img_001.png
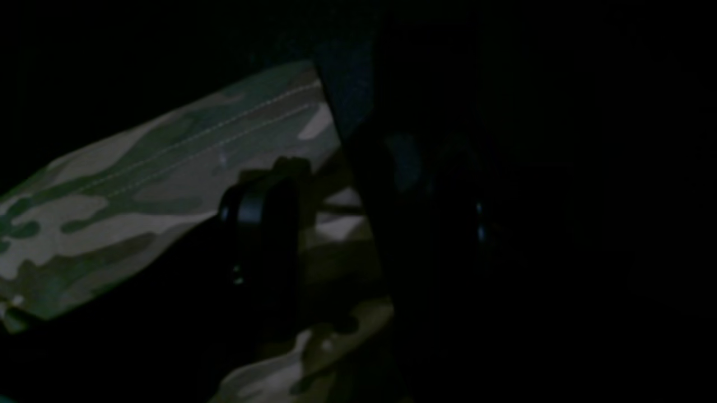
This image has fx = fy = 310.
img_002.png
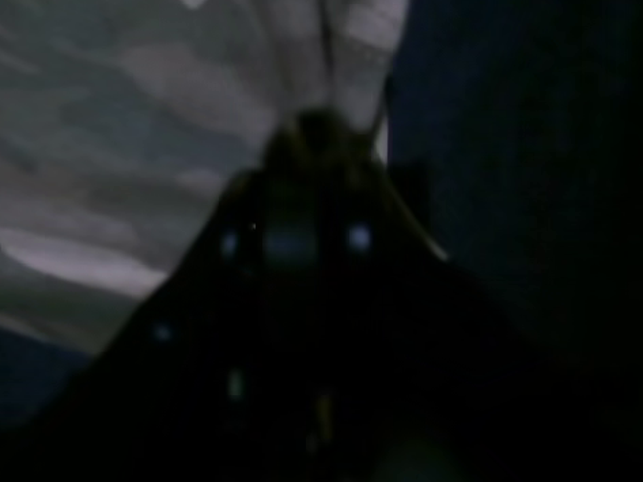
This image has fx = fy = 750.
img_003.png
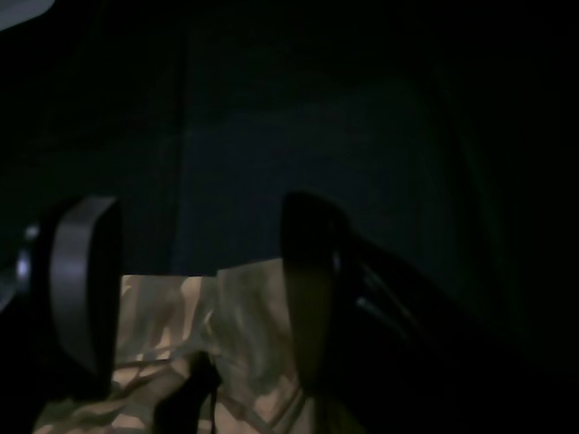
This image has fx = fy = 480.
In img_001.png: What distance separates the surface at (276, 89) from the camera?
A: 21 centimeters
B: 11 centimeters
B

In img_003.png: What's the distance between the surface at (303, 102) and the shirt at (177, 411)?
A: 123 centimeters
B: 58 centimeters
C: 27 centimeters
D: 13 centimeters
C

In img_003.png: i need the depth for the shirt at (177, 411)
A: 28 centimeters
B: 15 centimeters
A

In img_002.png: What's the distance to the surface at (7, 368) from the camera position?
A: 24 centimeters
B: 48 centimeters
A

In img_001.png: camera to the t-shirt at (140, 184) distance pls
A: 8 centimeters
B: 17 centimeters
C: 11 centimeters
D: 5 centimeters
C

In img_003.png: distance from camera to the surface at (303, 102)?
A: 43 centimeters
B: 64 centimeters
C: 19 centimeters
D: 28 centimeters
A

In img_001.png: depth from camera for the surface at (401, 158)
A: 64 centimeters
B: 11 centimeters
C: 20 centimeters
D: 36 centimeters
B

